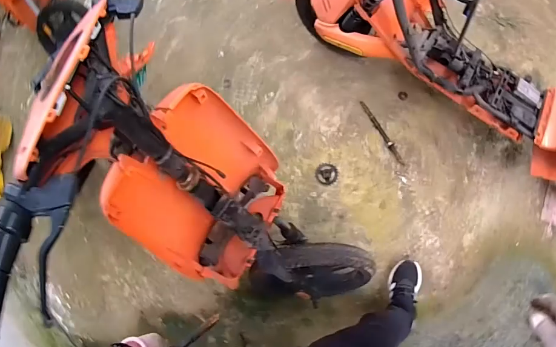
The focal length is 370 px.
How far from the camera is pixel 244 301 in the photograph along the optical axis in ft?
4.277

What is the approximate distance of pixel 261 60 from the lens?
146.5 centimetres

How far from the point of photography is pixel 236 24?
151.6 cm

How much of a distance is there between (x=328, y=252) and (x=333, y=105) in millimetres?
633

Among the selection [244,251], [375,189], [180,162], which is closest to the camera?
[180,162]

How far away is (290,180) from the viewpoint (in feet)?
4.492

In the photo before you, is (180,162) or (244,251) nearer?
(180,162)

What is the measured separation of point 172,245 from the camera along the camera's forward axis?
26.58 inches

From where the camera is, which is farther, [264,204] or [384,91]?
[384,91]

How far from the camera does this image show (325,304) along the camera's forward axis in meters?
1.274

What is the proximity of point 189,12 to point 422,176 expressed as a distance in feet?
4.107

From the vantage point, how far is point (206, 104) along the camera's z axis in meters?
0.612

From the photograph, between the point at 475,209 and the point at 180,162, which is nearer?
the point at 180,162

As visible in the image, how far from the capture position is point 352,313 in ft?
3.968

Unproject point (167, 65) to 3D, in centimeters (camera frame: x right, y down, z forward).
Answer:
(-51.2, -47.6, 156.8)

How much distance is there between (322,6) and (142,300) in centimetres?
127.9

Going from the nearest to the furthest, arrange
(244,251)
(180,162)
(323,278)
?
(180,162) < (244,251) < (323,278)

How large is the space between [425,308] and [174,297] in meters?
0.955

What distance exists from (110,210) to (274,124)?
0.946 m

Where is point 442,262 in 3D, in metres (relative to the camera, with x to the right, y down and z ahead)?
(0.563, 0.311, 1.173)

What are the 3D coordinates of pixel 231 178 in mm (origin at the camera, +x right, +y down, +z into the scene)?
(-94, 9, 754)

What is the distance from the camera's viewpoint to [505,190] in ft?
3.917

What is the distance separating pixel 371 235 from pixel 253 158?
2.211ft
